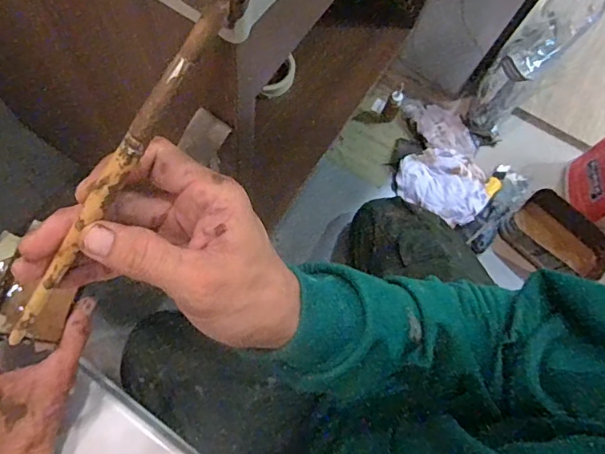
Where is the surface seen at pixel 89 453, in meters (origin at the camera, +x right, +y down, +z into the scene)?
(-0.183, 0.187, 0.429)

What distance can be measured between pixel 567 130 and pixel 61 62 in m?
1.086

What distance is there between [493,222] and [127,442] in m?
0.813

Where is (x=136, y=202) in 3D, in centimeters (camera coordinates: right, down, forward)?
(-8.7, -1.4, 24.8)

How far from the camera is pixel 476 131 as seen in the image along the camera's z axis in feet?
3.586

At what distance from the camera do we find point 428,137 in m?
1.054

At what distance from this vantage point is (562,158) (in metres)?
1.096

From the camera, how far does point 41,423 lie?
1.238 ft

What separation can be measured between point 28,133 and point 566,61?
117.4 cm

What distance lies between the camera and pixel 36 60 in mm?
608

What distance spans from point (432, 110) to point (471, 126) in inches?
3.47

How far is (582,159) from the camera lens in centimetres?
100.2

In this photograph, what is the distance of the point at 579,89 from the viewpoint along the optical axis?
1185mm

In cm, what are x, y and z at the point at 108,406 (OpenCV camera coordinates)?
(-17.4, 15.4, 44.4)

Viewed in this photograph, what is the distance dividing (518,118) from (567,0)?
0.846 feet

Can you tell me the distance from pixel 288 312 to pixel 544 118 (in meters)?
1.090

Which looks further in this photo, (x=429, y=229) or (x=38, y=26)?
(x=429, y=229)

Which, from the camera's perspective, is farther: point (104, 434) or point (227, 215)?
point (104, 434)

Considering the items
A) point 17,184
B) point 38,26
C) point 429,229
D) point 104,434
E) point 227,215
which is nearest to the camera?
point 227,215

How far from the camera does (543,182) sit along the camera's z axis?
107.0cm

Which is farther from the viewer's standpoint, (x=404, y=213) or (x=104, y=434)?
(x=404, y=213)

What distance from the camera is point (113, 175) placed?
214 millimetres

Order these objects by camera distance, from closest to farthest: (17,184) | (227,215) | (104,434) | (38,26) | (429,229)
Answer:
(227,215) → (104,434) → (38,26) → (17,184) → (429,229)
